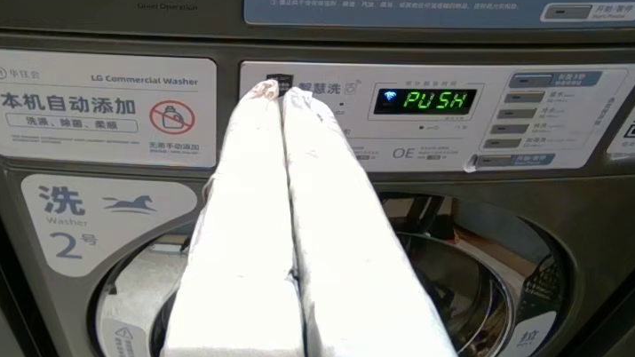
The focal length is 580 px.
The camera's distance to pixel (480, 269) comes out to 63 centimeters.
The round washer door at (457, 279) sits 64 centimeters from the camera.
From the lens, pixel (537, 161) is about 49 centimeters away.
The direct distance between pixel (561, 164) and the round washer door at (457, 279) works out to 19 centimeters.
